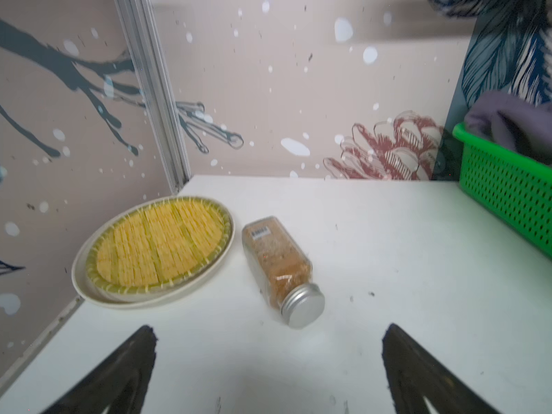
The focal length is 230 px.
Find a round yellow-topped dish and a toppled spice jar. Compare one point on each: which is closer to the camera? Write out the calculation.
Round yellow-topped dish: at (166, 242), depth ~ 32.4 cm
Toppled spice jar: at (281, 266), depth ~ 22.8 cm
Depths: 22.8 < 32.4
Closer to the camera: toppled spice jar
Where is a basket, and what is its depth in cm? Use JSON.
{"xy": [534, 187], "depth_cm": 27.7}
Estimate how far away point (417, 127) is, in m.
0.444
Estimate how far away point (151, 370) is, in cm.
9.3
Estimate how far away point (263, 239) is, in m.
0.256
